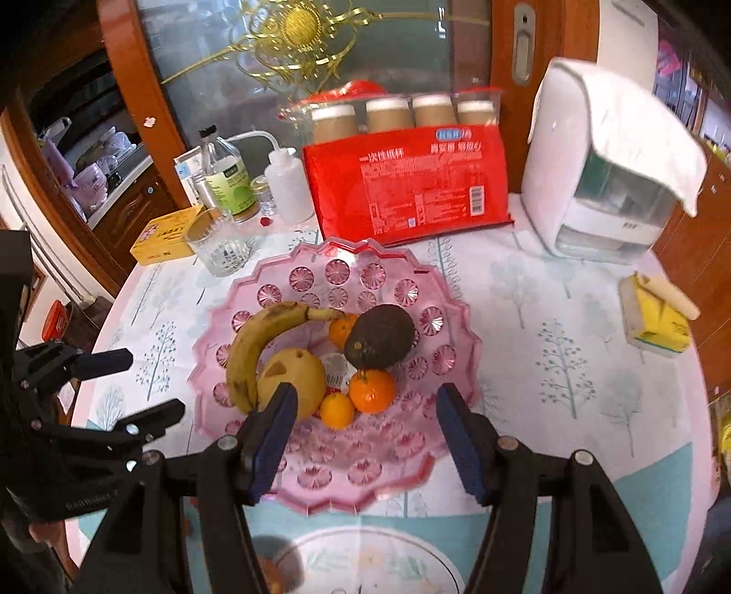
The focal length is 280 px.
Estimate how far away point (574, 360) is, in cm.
27.1
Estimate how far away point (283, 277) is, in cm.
31.6
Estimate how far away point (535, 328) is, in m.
0.301
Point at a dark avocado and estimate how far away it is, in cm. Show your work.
Location: (379, 341)
Edges: (363, 313), (394, 364)
Apparent span = sqrt((394 - 363)^2 + (364 - 313)^2) = 60 px
Physical span: about 5.4 cm
Distance = focal length * physical span / apparent span = 280 * 5.4 / 60 = 25.2 cm
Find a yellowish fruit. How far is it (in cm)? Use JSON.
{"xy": [295, 366], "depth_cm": 24.1}
